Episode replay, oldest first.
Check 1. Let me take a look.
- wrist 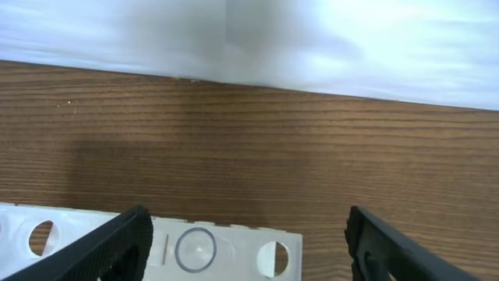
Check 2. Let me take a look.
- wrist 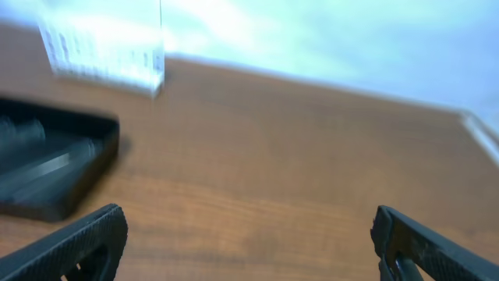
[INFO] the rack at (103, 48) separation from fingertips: 42.0 cm
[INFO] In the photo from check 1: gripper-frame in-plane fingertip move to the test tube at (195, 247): 2.9 cm to the left / 3.9 cm down
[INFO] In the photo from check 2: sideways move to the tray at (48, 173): 22.1 cm to the left
